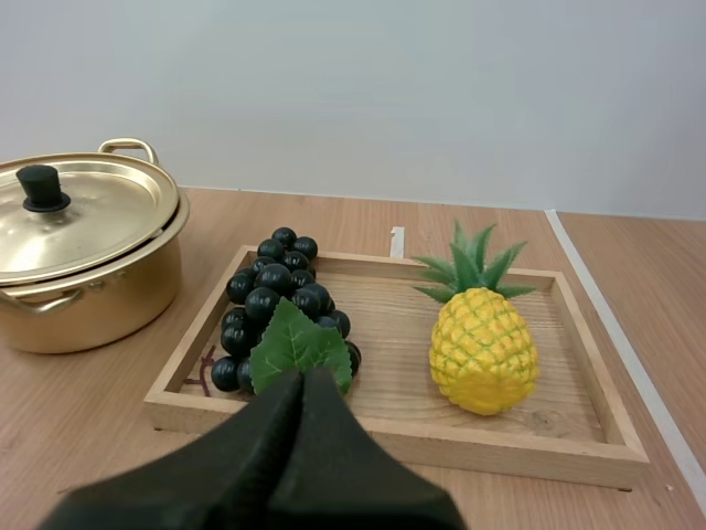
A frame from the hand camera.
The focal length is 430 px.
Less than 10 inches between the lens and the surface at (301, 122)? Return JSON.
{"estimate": false}

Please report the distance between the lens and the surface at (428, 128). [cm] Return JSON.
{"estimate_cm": 43.6}

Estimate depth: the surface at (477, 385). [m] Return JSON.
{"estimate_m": 0.217}

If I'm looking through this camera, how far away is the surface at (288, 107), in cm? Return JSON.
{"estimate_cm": 43.9}

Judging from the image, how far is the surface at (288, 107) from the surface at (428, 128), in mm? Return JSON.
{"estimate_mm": 146}

